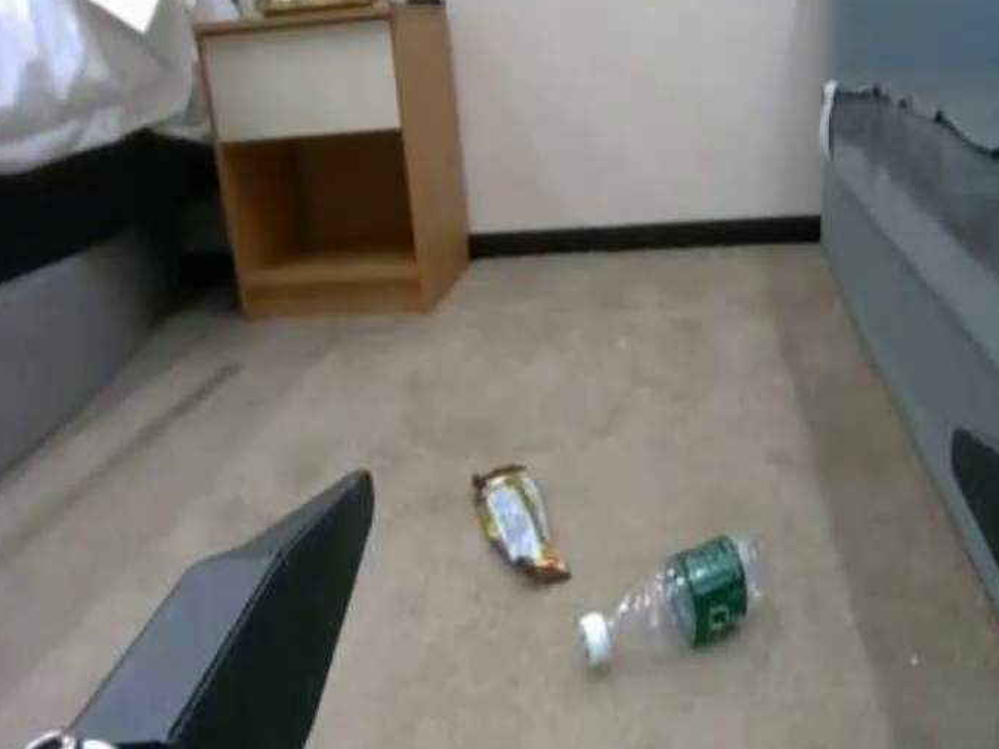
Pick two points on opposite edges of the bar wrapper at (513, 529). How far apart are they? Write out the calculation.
Real size ≈ 6.9 cm
Edge pixels: (488, 539), (547, 517)
Size in the image = √((547 − 488)² + (539 − 517)²) = 63 px
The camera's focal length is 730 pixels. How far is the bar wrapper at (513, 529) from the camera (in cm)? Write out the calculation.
Distance from the camera = focal length × real size / size in the image = 730 × 6.9 / 63 = 80.0 cm
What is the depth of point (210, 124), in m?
1.399
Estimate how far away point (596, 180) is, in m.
1.686
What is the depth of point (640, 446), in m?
0.959
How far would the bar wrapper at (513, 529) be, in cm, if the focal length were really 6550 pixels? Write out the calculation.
Distance from the camera = focal length × real size / size in the image = 6550 × 6.9 / 63 = 717.4 cm
